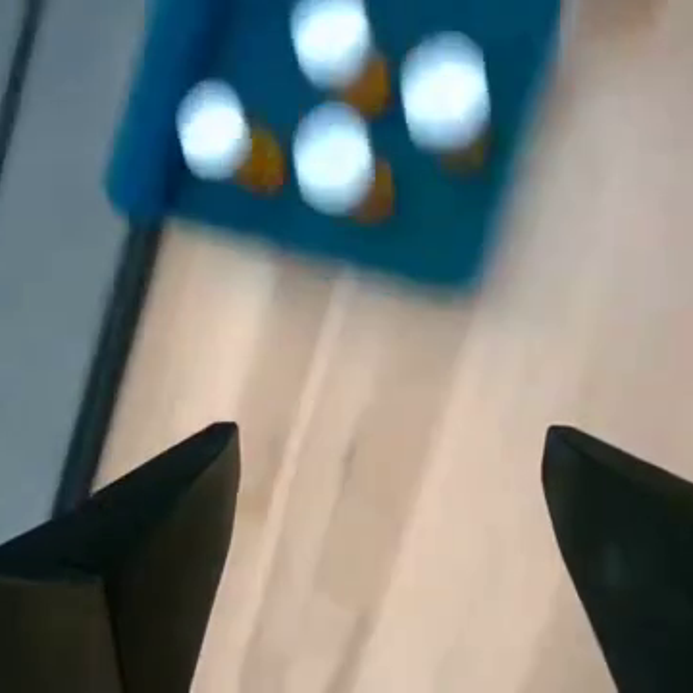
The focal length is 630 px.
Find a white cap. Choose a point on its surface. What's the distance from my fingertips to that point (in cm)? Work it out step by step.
Where the fingertips would meet: at (392, 461), depth ≈ 11.0 cm
White cap: at (216, 143), depth ≈ 37.3 cm
Ahead = object depth - fingertip depth = 37.3 - 11.0 = 26.3 cm
Right of the fingertips ≈ -8.1 cm
Down from the fingertips ≈ -14.4 cm
Total distance = √(ahead² + right² + down²) = √(26.3² + (-8.1)² + (-14.4)²) = 31.1 cm
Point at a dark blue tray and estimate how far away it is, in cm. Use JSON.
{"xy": [210, 37], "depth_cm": 44.2}
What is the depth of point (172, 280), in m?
0.462
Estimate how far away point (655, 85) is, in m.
0.356
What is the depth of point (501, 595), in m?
0.369
